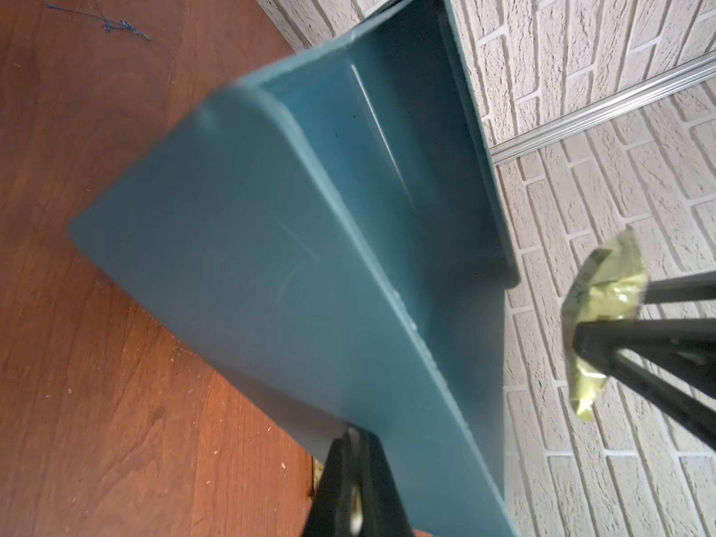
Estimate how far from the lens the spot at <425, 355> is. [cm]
That's 6.9 cm.
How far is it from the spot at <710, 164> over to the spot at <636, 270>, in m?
About 0.682 m.
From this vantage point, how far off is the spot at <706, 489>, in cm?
Close to 44.9 cm.
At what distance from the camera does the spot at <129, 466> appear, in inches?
It's roughly 7.1 in from the lens.
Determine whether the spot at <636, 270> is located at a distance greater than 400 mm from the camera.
no
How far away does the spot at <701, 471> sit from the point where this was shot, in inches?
Depth: 18.0 in.
